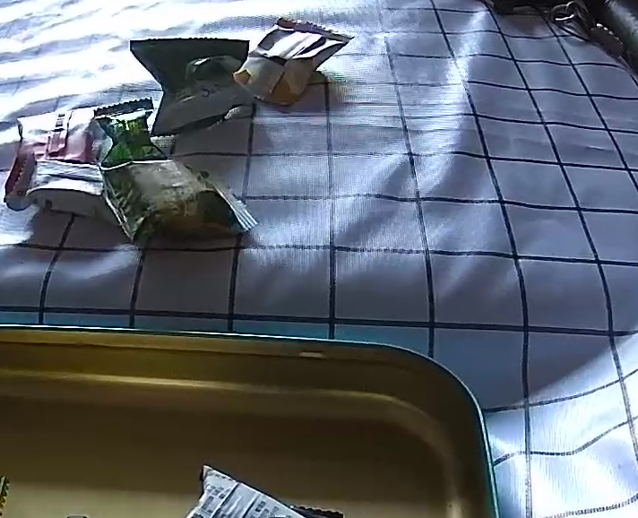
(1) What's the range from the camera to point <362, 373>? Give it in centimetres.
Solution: 25.5
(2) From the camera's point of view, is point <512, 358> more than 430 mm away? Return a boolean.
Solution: False
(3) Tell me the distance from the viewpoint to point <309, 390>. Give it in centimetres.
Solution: 25.9
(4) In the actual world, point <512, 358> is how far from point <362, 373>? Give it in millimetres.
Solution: 65
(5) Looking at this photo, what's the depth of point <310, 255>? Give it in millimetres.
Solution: 289
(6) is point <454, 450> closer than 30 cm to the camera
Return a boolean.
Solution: True
